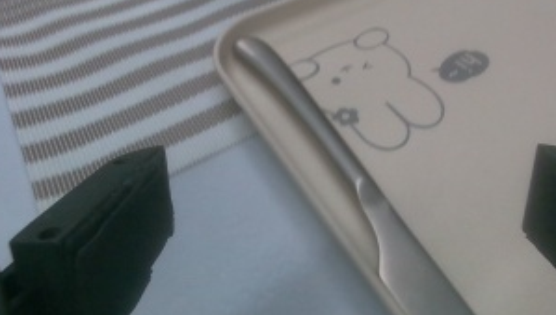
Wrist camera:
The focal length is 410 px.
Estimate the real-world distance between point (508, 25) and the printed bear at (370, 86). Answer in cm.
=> 9.8 centimeters
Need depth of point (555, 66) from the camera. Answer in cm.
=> 20.1 centimeters
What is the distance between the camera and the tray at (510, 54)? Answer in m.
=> 0.207 meters
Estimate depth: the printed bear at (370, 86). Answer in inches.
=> 7.8 inches
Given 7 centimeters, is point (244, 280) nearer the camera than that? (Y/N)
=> N
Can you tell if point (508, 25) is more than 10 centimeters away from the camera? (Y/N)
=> Y
